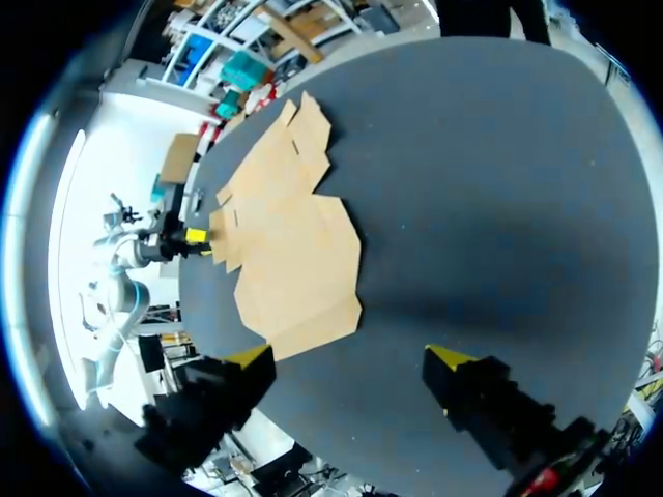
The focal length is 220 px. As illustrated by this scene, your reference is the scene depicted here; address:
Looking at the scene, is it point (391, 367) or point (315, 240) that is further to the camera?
point (315, 240)

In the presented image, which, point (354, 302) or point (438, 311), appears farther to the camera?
point (354, 302)

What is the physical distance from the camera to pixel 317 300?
258 mm

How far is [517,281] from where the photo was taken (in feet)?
0.468

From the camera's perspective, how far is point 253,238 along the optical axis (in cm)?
34.7

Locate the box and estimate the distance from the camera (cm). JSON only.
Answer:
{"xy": [290, 242], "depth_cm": 29.0}

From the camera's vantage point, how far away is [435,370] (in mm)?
86

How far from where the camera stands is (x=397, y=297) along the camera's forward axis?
20.5 cm

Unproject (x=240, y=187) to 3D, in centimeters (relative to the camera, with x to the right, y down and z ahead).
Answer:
(-22.2, -16.4, 39.4)

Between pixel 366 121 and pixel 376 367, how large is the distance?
0.295 m

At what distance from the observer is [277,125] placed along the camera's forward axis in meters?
0.336

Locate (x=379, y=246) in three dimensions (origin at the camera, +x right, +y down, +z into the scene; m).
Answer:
(0.033, -0.020, 0.219)

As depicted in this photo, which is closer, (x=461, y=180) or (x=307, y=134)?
(x=461, y=180)

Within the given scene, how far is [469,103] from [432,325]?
24.5cm

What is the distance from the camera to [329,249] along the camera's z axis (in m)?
0.250

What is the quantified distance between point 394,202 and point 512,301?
14.9 centimetres

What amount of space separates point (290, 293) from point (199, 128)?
389.0cm

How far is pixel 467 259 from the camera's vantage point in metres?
0.170
